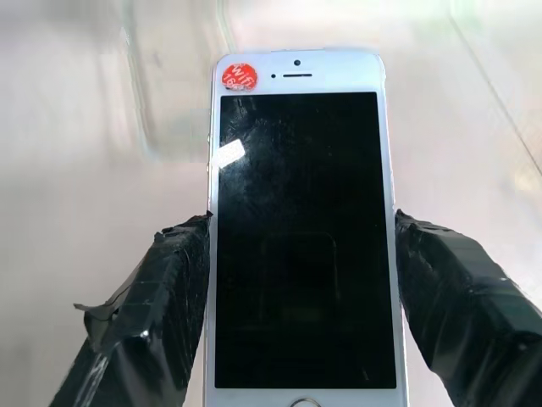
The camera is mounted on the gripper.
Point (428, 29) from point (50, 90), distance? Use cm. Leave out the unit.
24.5
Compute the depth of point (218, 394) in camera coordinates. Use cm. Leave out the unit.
9.0
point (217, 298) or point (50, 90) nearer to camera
point (217, 298)
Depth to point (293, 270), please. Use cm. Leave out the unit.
9.5
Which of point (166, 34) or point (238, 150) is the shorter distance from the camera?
point (238, 150)
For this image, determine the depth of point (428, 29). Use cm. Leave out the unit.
23.0
